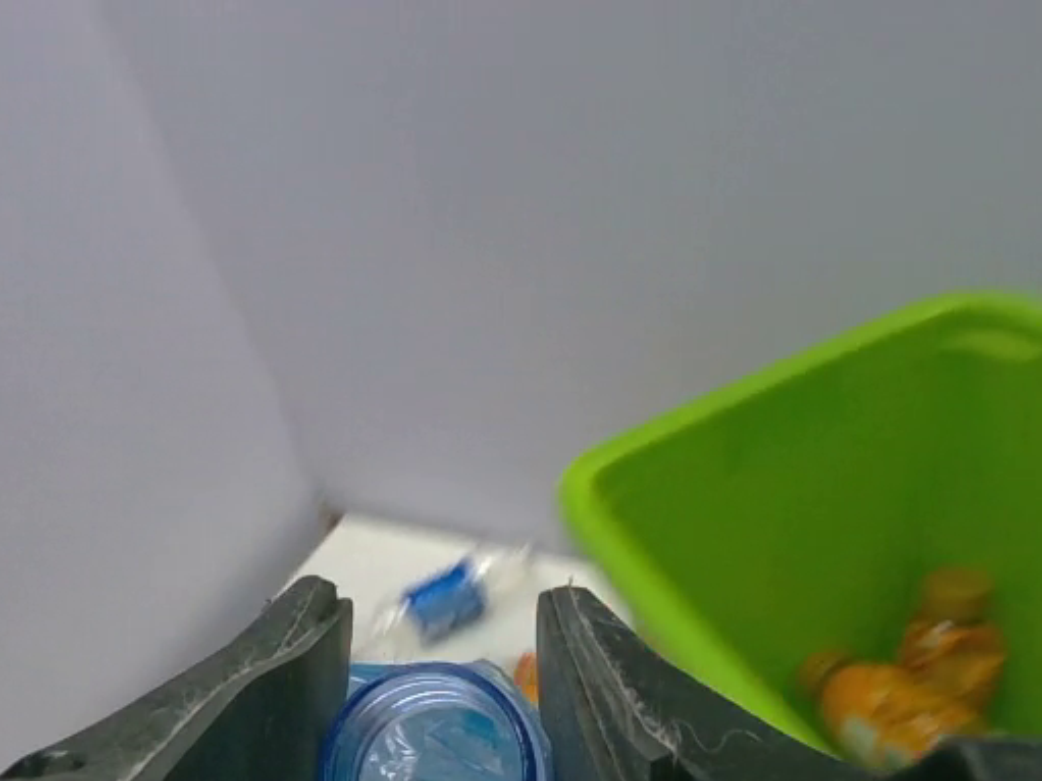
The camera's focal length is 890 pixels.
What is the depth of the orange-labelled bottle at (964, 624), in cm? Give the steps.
Real size ≈ 8.0 cm
Endpoints: (940, 688), (984, 574)
Size in pixels = √((984 − 940)² + (688 − 574)²) = 122 px
Distance from the camera = focal length × real size / size in pixels = 890 × 8.0 / 122 = 58.4 cm
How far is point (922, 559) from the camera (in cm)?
59.8
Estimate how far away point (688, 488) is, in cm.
49.2
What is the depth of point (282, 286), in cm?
90.9
